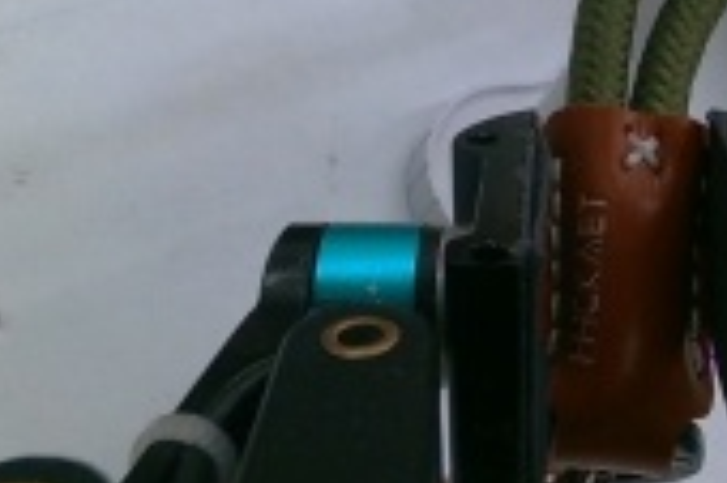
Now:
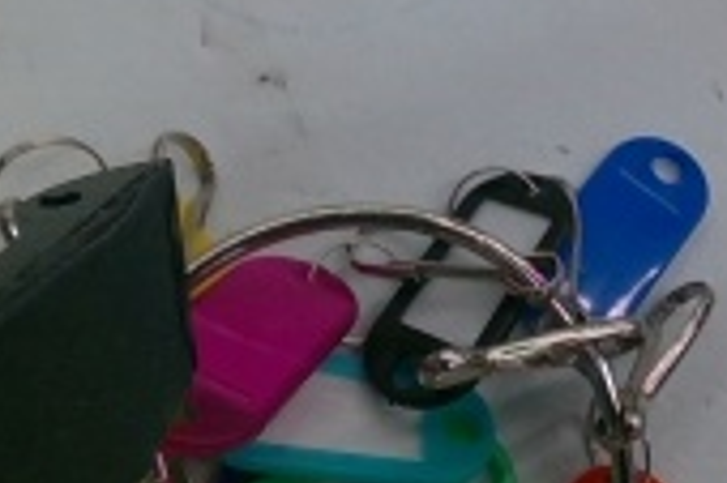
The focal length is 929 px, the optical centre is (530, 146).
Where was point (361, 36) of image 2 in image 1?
out of view
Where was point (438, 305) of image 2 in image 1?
out of view
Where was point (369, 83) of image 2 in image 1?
out of view
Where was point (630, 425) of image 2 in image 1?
out of view
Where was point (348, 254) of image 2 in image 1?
out of view
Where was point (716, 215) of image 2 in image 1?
out of view
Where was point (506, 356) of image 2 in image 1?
out of view
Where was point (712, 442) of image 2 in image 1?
out of view
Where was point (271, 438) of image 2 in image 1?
out of view
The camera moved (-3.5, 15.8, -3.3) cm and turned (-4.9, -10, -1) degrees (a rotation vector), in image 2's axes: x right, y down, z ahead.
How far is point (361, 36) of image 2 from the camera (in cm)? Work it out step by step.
Match in image 1: out of view, so can't triangulate
Depth by eye ≈ 18.0 cm
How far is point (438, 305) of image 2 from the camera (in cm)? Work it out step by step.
Match in image 1: out of view, so can't triangulate
Depth by eye ≈ 15.3 cm
